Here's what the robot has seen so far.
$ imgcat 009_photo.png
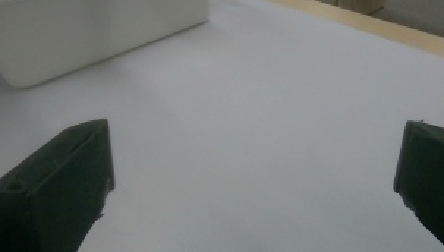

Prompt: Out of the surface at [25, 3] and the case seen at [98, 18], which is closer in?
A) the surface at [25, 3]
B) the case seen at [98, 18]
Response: A

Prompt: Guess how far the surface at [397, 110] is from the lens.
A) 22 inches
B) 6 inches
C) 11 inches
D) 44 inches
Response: C

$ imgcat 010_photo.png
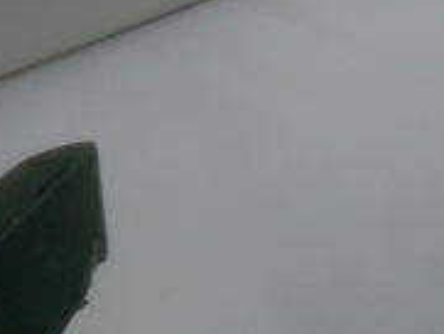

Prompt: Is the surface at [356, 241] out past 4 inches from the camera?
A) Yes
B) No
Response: A

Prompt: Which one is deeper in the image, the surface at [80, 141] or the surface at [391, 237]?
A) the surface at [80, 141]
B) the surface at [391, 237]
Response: A

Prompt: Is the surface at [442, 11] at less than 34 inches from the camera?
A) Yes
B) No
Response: A

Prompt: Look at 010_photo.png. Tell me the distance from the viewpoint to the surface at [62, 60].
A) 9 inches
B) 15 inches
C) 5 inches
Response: B

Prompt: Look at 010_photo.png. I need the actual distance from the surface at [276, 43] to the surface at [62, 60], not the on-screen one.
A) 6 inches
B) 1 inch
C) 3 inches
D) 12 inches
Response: A

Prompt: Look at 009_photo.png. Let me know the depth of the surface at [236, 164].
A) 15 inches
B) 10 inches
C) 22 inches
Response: B

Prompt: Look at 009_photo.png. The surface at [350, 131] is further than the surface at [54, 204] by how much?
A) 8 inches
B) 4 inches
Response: A

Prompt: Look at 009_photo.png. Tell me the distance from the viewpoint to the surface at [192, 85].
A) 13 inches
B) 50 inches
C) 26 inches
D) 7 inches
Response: A

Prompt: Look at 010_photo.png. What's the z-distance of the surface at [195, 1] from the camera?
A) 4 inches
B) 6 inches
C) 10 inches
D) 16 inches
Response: D

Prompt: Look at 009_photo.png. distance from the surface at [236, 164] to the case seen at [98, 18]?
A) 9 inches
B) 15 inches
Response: A

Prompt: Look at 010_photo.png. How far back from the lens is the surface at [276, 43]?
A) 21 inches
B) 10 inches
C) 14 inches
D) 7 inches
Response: C

